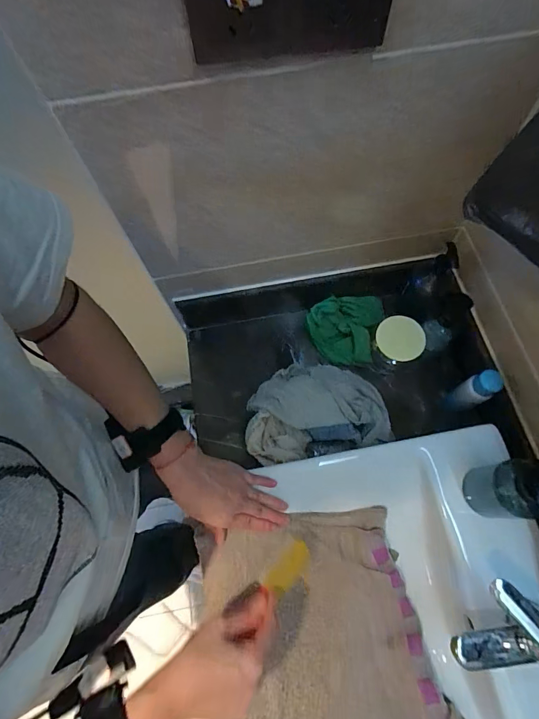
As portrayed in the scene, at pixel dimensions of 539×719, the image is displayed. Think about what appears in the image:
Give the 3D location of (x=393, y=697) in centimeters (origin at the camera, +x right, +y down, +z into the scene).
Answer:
(16.2, 43.6, 52.4)

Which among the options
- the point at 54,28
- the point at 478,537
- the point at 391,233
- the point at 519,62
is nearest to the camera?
the point at 54,28

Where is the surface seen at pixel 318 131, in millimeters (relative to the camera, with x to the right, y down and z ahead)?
(57, -267, 435)

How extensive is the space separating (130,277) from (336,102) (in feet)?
1.160

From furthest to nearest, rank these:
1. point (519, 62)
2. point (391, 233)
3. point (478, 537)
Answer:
point (391, 233) → point (478, 537) → point (519, 62)

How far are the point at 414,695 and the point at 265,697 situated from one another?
0.198 meters

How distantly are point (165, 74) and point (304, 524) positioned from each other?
567 millimetres

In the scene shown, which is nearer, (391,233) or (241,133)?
(241,133)

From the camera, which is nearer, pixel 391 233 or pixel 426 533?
pixel 426 533

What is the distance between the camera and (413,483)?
57.5 cm

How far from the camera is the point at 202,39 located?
0.320m

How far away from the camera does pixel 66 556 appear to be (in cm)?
30.4

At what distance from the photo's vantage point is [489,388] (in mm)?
602

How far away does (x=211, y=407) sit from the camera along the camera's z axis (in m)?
0.728

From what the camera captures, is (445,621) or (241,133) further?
(445,621)

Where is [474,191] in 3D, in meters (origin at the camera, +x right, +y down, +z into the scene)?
(0.199, -0.163, 0.362)

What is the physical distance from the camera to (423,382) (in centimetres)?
75.6

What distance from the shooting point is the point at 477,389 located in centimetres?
62.0

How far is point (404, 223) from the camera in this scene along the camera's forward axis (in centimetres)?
62.6

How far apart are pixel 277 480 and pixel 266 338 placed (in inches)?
11.98

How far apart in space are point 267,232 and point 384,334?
0.279m

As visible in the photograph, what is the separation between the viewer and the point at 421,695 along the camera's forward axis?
0.521 metres

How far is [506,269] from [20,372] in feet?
2.140
